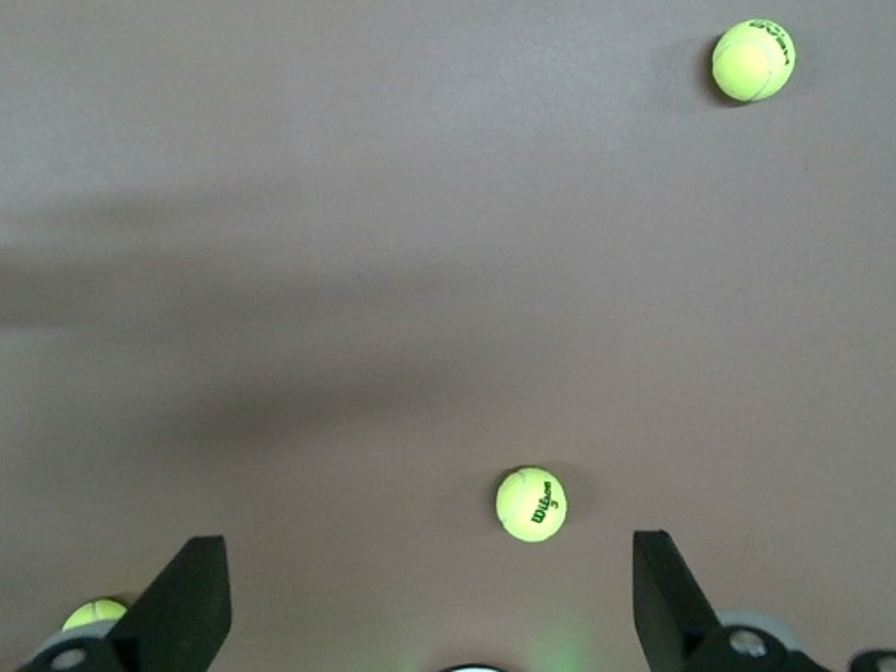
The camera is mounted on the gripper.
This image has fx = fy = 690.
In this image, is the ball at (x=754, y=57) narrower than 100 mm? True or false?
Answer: True
